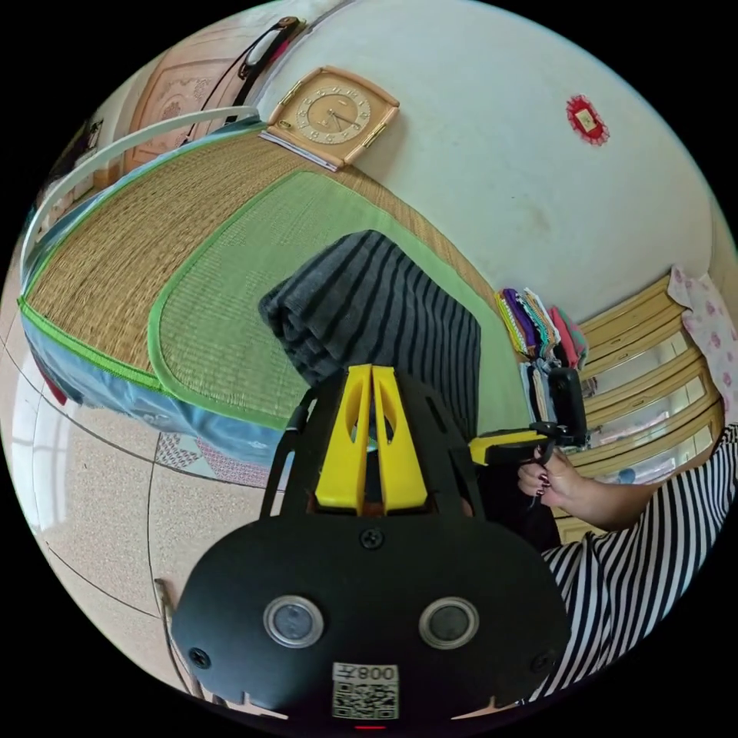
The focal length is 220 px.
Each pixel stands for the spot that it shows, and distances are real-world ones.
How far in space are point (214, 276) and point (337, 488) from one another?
0.318 m

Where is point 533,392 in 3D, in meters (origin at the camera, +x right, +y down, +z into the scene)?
(0.751, 0.066, 0.857)

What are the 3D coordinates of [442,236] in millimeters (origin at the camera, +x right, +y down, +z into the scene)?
(343, -707, 913)

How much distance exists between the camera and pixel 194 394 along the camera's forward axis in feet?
0.589

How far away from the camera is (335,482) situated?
2.59 inches

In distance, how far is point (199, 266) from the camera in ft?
0.712

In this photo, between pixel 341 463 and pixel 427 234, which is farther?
pixel 427 234

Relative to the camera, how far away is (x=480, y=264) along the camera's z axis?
103.6 cm

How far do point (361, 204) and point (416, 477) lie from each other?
30.59 inches

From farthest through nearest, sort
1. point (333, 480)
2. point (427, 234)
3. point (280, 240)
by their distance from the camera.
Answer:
point (427, 234), point (280, 240), point (333, 480)

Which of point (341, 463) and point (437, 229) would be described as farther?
point (437, 229)

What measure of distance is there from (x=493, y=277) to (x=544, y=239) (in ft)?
1.263

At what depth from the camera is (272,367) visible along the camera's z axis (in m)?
0.247

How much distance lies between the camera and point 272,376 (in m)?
0.243

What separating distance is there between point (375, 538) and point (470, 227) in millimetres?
1232

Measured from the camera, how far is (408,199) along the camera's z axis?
2.609 feet

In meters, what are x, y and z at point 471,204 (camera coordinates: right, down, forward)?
(0.457, -0.810, 0.752)

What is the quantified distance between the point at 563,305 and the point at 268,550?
1.682m

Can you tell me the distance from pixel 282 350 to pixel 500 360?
2.701 ft

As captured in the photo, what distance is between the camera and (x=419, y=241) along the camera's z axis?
71.0cm

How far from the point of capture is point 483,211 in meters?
0.767

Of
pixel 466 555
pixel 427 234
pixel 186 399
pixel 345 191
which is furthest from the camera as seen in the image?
pixel 427 234

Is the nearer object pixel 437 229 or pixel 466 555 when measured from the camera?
pixel 466 555
